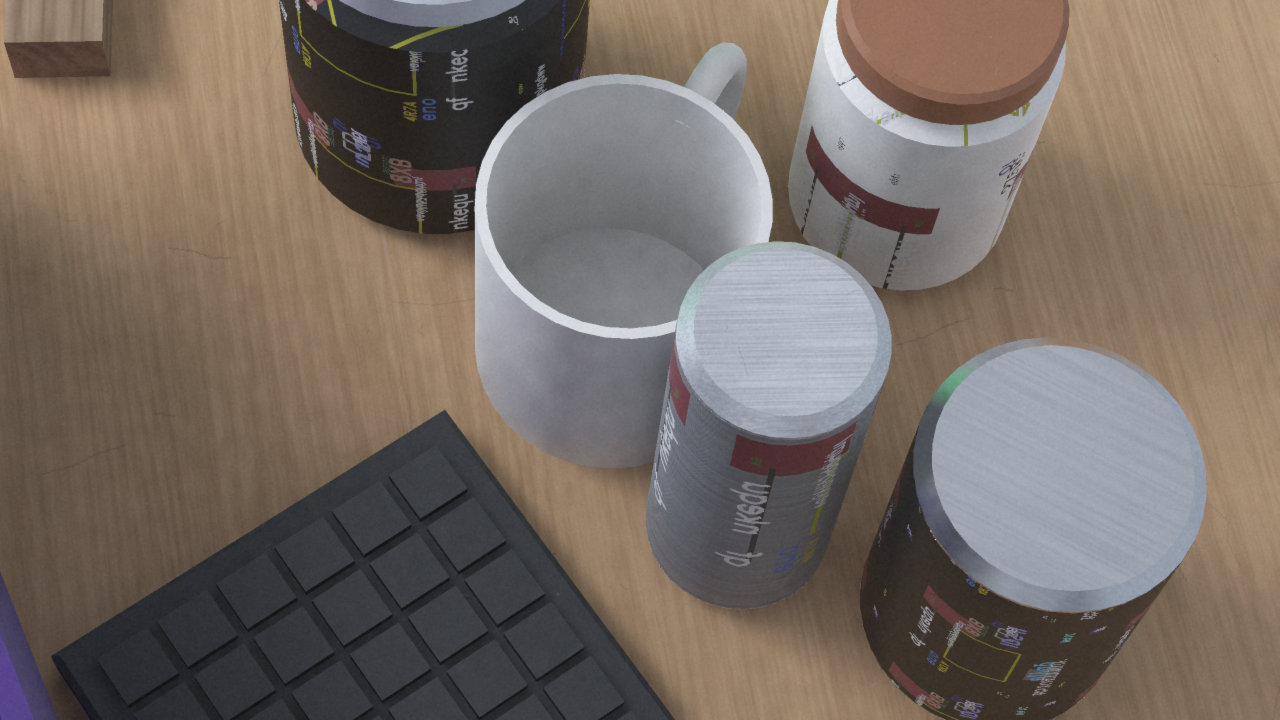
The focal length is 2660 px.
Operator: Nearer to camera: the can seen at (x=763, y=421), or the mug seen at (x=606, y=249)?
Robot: The can.
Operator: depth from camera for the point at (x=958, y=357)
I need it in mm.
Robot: 795 millimetres.
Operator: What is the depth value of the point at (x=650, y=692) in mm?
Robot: 733 millimetres.
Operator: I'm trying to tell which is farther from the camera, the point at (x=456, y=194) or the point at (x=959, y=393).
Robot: The point at (x=456, y=194).
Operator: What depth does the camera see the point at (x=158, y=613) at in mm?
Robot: 733 millimetres.
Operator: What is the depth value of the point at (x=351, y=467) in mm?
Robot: 769 millimetres.
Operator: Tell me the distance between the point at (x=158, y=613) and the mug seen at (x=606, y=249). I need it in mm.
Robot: 173 millimetres.
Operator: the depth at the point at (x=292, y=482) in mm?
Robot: 766 millimetres.
